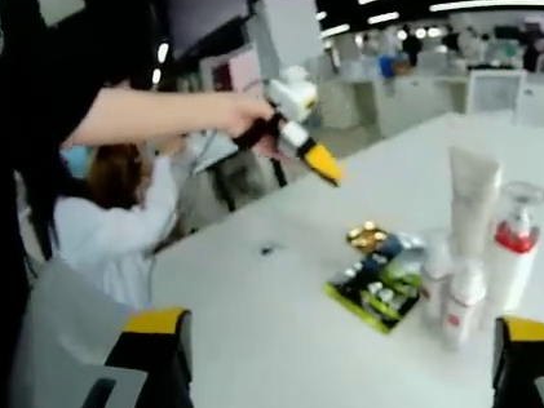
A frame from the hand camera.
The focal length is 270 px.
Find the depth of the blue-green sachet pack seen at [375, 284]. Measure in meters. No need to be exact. The camera is 0.33 m from the blue-green sachet pack seen at [375, 284].
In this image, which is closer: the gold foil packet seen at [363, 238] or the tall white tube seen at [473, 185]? The tall white tube is closer to the camera.
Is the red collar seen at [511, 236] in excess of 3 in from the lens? yes
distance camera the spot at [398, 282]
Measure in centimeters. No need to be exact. Depth: 32 cm.
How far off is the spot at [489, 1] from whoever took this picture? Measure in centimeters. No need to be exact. Approximately 261 cm.
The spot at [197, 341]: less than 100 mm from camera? no
